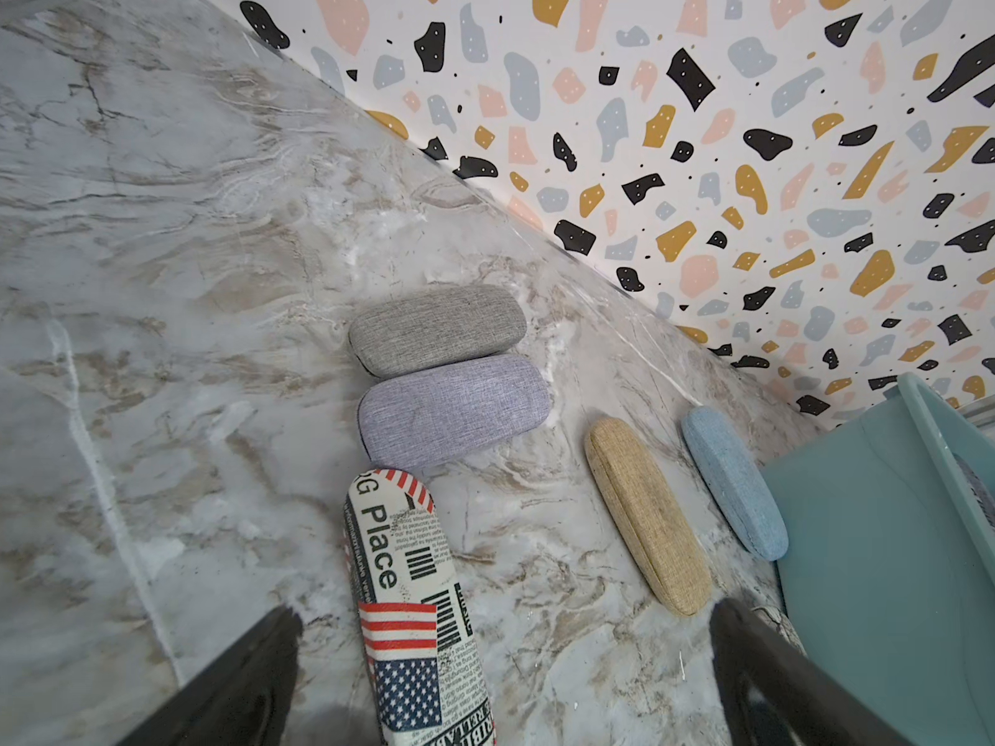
Q: What width must the gripper clear to close on the grey fabric case seen at (436, 329)?
A. 63 millimeters B. 136 millimeters C. 29 millimeters D. 13 millimeters
A: A.
Q: i wonder if the blue case seen at (734, 480) is wider than 20 millimeters
A. Yes B. No
A: A.
Q: From where this photo was taken, how far away is the grey fabric case seen at (436, 329)?
A. 1482 millimeters B. 680 millimeters C. 312 millimeters D. 3231 millimeters
A: C.
Q: Is the tan case seen at (646, 510) or is the flag-marked case seen at (409, 613) the farther one from the camera?
A. the flag-marked case B. the tan case
A: B.
Q: How far back from the lens is the lilac case seen at (451, 414)?
A. 292 millimeters B. 541 millimeters
A: A.
